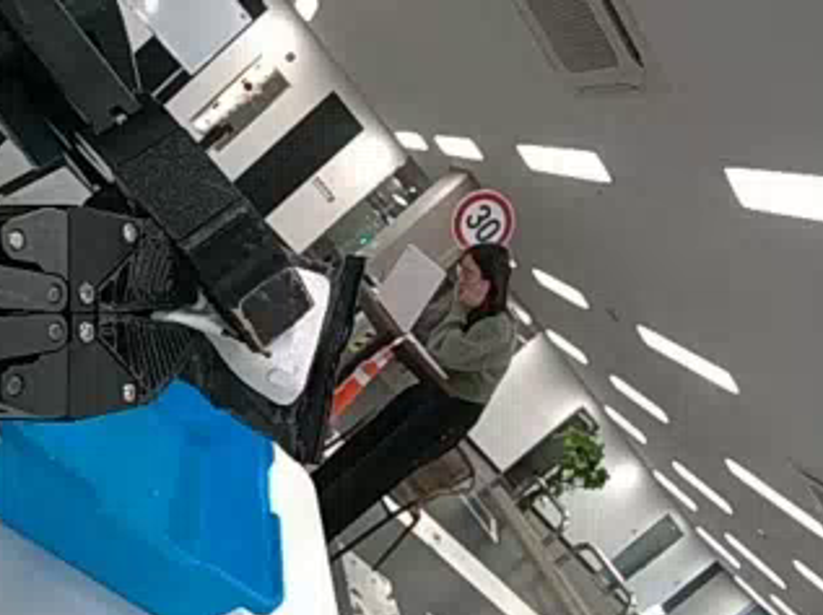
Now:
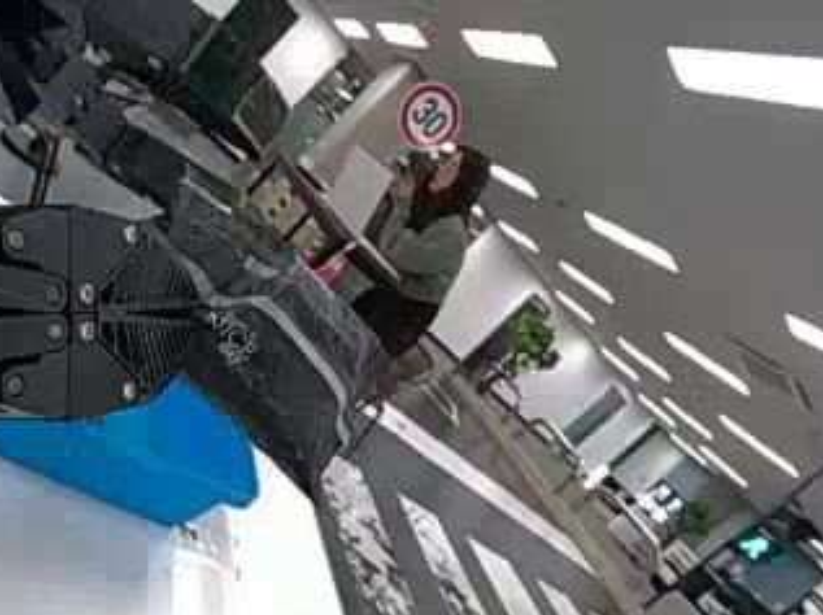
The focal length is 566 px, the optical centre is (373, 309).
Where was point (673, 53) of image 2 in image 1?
[733, 173]
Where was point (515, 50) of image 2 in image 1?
[569, 165]
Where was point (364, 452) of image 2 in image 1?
[395, 564]
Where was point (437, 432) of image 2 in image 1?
[474, 548]
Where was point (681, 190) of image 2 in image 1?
[741, 309]
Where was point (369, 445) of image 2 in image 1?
[401, 555]
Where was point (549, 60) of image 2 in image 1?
[603, 176]
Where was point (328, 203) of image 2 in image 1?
[378, 297]
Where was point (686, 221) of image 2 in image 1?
[748, 342]
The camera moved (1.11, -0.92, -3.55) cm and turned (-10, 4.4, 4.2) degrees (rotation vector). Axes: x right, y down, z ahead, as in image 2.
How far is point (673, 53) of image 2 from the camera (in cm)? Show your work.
Match in image 1: (733, 173)
Lens distortion: small
Without the rotation = (733, 173) rotated by (10, -4.4, -4.2) degrees = (680, 46)
Disparity in x = 680 - 673 = 7 px, too small to triangulate
Estimated depth ≈ 275.4 cm
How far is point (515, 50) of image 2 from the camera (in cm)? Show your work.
Match in image 1: (569, 165)
Lens distortion: small
Without the rotation = (569, 165) rotated by (10, -4.4, -4.2) degrees = (517, 45)
Disparity in y = 45 - 50 = -5 px, too small to triangulate
Estimated depth ≈ 402.9 cm
